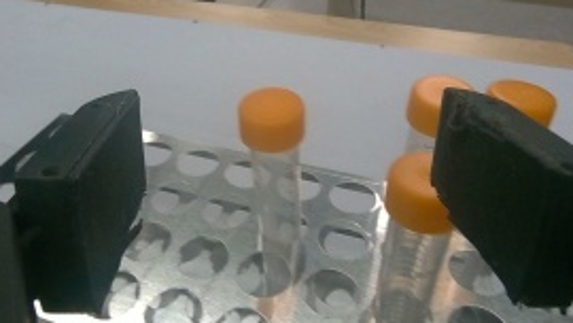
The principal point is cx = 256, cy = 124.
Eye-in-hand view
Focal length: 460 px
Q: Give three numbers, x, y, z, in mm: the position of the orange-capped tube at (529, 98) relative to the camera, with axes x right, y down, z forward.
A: [86, -8, 145]
